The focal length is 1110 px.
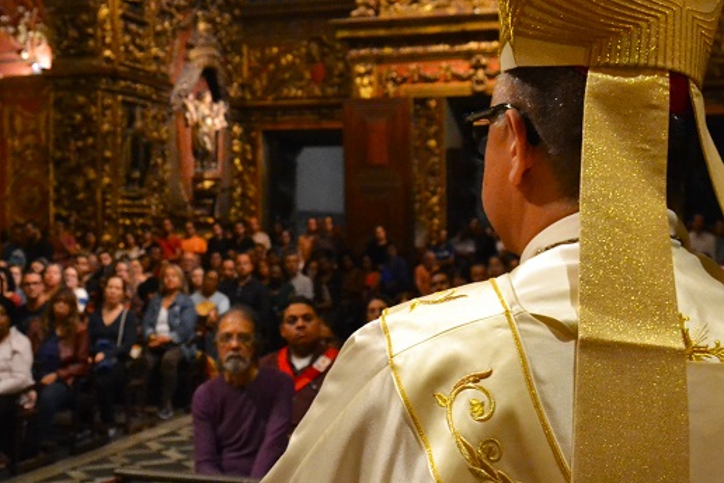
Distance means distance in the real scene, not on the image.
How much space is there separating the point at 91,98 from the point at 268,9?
523cm

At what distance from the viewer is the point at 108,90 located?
14.3m

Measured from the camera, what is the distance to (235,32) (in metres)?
18.5

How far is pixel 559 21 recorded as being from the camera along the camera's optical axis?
54.9 inches

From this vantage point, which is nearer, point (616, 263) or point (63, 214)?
point (616, 263)

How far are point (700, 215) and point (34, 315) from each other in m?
7.36

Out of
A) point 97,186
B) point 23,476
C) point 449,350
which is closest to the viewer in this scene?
point 449,350

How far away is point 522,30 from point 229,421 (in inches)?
142

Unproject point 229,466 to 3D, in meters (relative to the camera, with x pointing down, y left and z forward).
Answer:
(0.97, 0.58, 4.79)

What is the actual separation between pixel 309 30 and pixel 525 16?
17513 mm

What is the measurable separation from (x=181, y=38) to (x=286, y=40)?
7.22 feet

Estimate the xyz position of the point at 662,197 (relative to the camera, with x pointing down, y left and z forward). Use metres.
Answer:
(-0.05, -0.35, 1.34)

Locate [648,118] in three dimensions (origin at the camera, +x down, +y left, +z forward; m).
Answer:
(-0.15, -0.34, 1.37)

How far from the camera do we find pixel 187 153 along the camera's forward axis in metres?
17.1

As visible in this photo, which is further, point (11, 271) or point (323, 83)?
point (323, 83)

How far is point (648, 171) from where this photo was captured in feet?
4.44

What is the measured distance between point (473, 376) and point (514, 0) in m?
0.49

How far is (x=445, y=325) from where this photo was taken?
51.5 inches

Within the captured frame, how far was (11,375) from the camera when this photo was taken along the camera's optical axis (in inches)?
290

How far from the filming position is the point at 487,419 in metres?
1.25

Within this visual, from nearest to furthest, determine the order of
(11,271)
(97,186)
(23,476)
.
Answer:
(23,476)
(11,271)
(97,186)

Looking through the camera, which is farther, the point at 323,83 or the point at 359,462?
the point at 323,83

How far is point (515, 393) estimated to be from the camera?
4.15 ft
